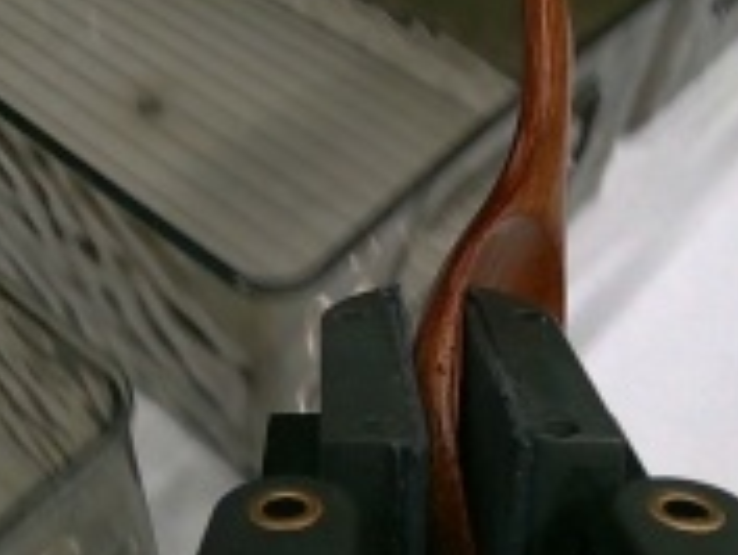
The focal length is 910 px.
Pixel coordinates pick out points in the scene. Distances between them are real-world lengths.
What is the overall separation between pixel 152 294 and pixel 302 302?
0.136 feet

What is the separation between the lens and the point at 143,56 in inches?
12.39

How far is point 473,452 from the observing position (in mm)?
92

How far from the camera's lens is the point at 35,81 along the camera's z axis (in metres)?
0.302

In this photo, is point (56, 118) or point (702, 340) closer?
point (702, 340)

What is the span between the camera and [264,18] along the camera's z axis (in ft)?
1.096

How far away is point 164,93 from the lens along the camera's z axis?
302 millimetres

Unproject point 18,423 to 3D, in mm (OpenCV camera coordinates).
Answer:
(-78, 32, 197)

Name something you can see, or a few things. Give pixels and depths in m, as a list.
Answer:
- brown wooden spoon (523, 248): 0.123 m

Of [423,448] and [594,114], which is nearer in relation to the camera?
[423,448]

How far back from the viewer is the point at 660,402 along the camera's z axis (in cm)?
23.8

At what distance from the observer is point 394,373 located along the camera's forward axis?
9.1cm

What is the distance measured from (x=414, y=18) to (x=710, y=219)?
0.119 metres

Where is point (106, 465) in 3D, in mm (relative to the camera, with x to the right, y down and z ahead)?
(-40, 29, 137)

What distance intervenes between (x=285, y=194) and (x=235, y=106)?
0.143 feet

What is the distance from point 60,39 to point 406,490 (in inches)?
11.16

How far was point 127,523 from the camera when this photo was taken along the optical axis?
155 millimetres

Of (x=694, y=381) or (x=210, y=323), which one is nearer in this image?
(x=210, y=323)
